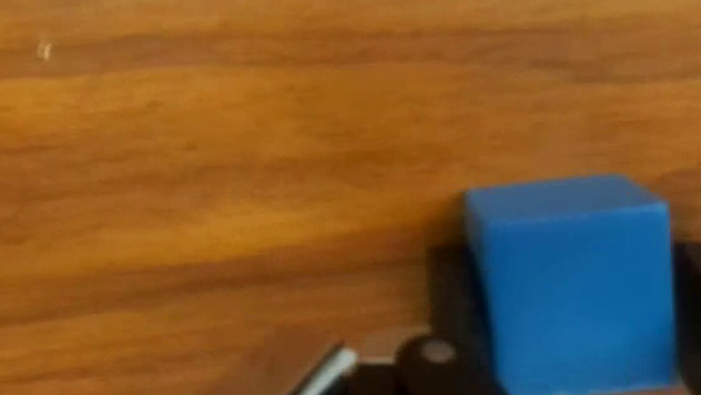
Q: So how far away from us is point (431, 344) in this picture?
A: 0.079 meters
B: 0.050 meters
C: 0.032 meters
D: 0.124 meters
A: D
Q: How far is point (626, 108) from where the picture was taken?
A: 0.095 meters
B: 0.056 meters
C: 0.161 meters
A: C
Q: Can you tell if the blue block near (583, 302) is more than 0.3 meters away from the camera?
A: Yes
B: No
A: B
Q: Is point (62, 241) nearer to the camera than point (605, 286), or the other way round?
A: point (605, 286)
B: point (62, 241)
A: A
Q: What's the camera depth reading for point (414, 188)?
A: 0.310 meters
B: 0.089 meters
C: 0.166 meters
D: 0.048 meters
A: C
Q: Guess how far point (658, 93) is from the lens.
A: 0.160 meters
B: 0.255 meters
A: A
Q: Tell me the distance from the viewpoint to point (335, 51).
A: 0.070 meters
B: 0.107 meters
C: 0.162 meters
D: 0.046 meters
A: C
